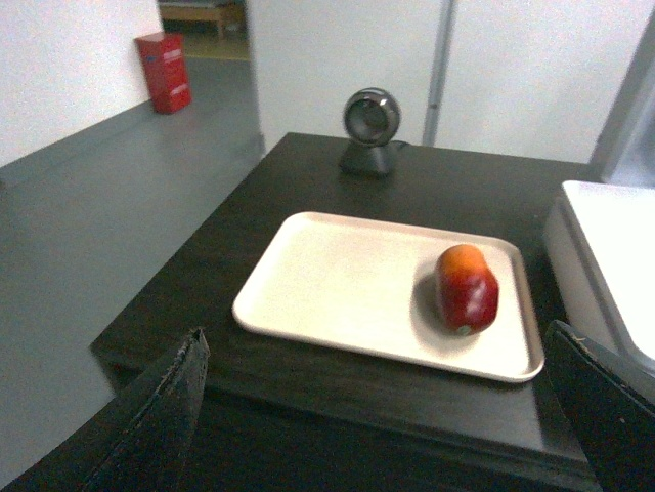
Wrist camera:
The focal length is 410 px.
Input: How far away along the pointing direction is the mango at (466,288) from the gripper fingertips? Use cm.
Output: 23.9 cm
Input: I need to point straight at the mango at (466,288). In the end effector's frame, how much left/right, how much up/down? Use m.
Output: 0.112 m to the right and 0.154 m down
